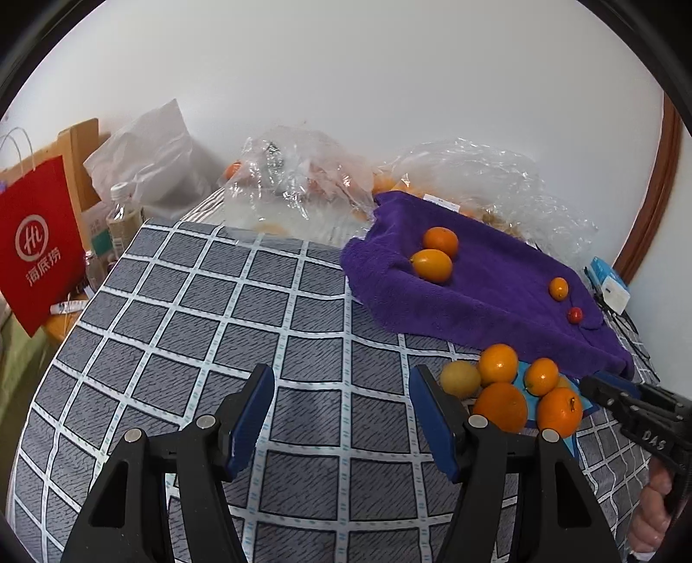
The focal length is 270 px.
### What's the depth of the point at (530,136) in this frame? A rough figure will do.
Roughly 338 mm from the viewpoint.

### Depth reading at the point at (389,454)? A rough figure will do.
The depth is 125 mm.

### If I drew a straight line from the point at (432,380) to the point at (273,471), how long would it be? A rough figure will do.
Close to 87 mm.

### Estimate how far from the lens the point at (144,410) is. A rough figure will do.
Maybe 109 mm.

